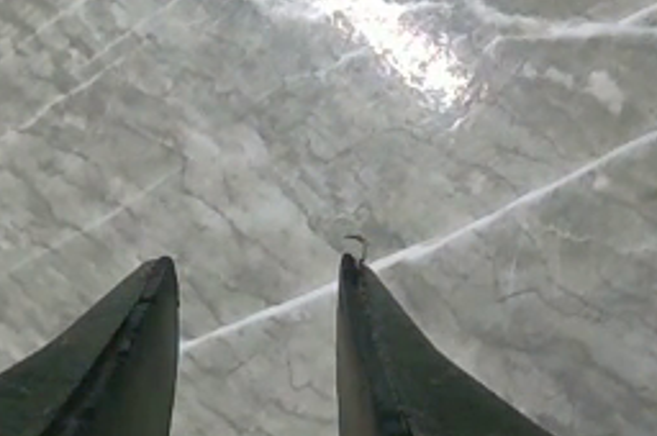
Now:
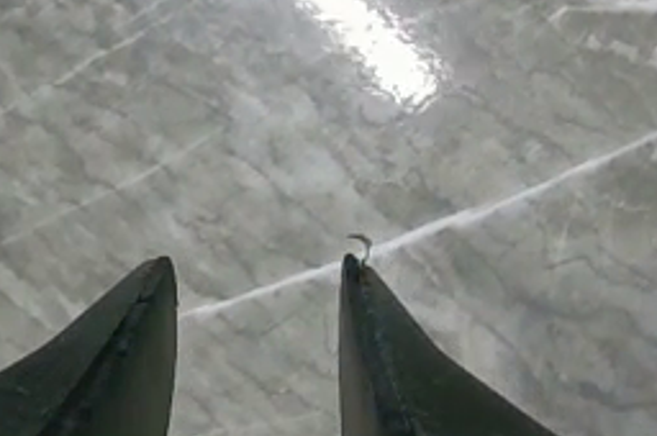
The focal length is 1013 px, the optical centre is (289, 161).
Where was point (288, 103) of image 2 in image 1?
[239, 142]
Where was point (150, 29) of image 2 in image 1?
[104, 72]
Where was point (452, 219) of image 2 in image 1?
[404, 253]
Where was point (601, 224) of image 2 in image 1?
[549, 255]
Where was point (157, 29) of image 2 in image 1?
[111, 72]
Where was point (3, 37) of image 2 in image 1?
out of view
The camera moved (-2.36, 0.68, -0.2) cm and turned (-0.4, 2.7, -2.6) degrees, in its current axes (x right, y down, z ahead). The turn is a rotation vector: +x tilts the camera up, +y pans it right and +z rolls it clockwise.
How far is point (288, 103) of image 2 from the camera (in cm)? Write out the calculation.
In image 1: (239, 142)
Lens distortion: small
With the camera's turn undone = (239, 142) rotated by (0.4, -2.7, 2.6) degrees = (192, 132)
Disparity in x = 192 − 288 = -96 px
Pixels from centre = 192 − 289 = -97 px
Depth = (focal length × move right − pixels from centre × move ahead) / disparity = (1013 × (-2.36) − (-97) × (-0.2)) / (-96) = (-2390.68 − 19.4) / (-96) = -2410.08 / (-96) = 25.1 cm
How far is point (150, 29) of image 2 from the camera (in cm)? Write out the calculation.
In image 1: (104, 72)
Lens distortion: small
With the camera's turn undone = (104, 72) rotated by (0.4, -2.7, 2.6) degrees = (59, 54)
Disparity in x = 59 − 150 = -91 px
Pixels from centre = 59 − 289 = -230 px
Depth = (focal length × move right − pixels from centre × move ahead) / disparity = (1013 × (-2.36) − (-230) × (-0.2)) / (-91) = (-2390.68 − 46) / (-91) = -2436.68 / (-91) = 26.8 cm
